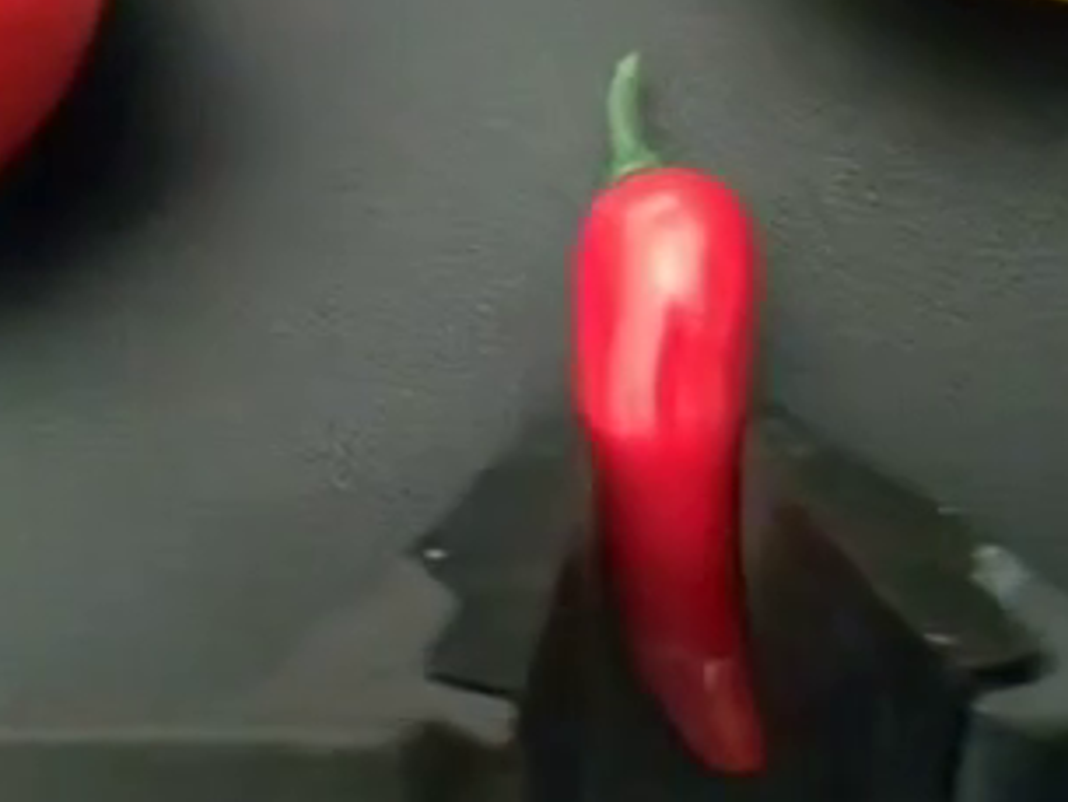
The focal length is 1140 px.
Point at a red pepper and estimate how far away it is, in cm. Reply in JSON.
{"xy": [663, 257], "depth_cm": 9.7}
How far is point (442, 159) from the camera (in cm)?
11.3
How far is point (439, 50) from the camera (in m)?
0.11
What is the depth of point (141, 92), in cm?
11.8
